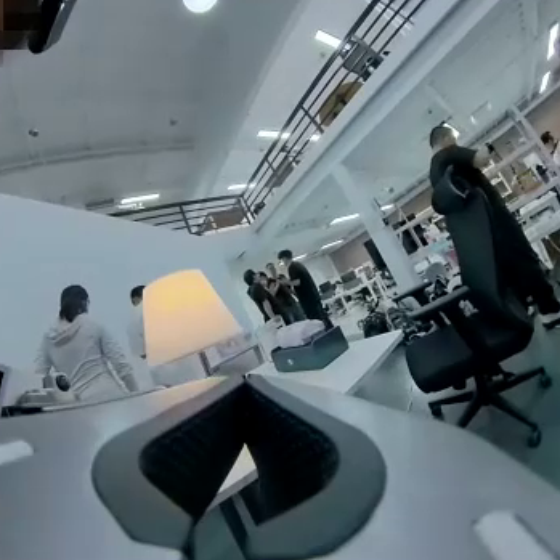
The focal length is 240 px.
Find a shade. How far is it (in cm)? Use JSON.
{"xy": [188, 318], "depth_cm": 42.3}
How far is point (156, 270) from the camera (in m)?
2.343
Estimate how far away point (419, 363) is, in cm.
88.9
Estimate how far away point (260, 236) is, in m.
4.962
